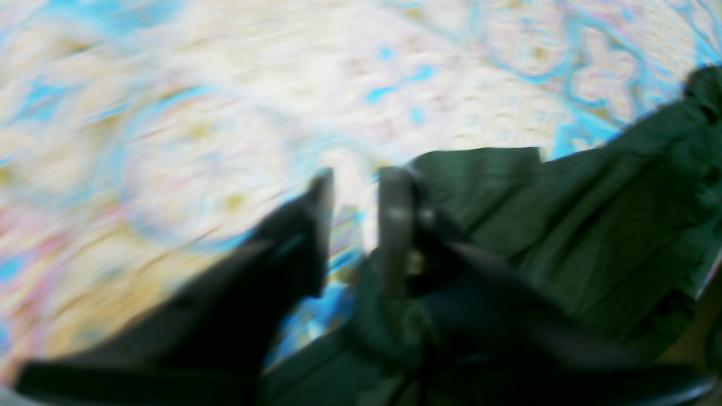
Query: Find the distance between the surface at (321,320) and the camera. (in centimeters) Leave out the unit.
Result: 17.3
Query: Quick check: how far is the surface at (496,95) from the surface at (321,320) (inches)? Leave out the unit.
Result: 7.7
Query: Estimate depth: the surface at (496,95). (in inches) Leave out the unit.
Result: 8.8
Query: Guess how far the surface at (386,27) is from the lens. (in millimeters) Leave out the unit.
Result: 204
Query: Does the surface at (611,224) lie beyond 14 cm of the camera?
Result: Yes.
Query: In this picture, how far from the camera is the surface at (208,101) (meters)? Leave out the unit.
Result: 0.168
